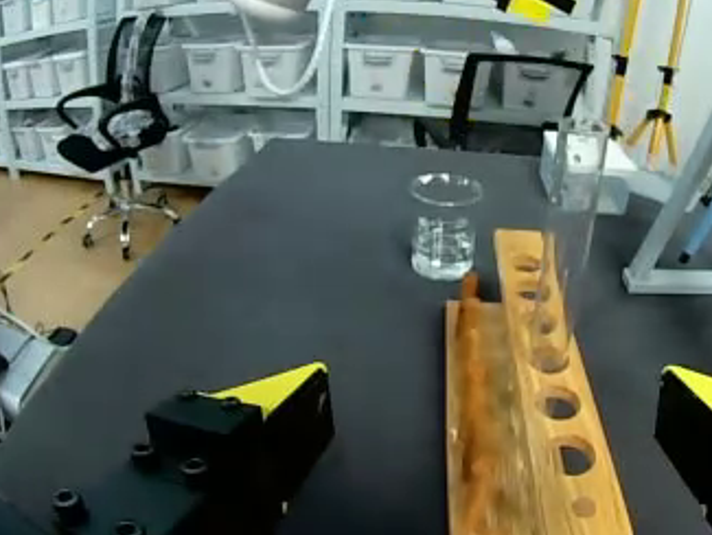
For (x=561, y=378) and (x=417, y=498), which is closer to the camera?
(x=561, y=378)

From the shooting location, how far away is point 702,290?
0.363 metres

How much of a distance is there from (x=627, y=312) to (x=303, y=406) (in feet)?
1.182

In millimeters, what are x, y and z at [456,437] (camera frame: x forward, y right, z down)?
(269, 56, 106)

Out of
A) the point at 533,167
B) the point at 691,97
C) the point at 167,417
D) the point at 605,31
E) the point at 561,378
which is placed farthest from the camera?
the point at 691,97

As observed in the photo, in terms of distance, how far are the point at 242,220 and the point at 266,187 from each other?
0.089 metres

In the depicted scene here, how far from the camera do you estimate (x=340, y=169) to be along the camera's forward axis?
0.648 m

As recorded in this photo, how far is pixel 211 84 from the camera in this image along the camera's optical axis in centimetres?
195.1

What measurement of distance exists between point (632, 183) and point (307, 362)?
451 mm

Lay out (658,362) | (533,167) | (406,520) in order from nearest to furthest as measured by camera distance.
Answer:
1. (406,520)
2. (658,362)
3. (533,167)

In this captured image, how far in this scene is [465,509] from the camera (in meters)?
0.221

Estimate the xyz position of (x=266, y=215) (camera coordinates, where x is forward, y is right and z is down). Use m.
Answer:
(0.540, -0.108, -0.057)

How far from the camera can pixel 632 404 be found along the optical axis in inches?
10.82

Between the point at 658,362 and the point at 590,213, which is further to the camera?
the point at 658,362

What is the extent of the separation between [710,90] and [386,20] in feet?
5.754

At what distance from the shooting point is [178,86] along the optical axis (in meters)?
2.068

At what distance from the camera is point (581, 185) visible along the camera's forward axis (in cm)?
15.9

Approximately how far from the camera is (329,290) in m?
0.418

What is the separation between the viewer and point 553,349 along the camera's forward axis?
0.214 m

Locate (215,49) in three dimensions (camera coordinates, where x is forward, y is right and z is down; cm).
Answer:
(182.8, -67.7, -90.7)

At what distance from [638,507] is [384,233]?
0.364m

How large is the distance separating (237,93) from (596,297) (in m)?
1.896
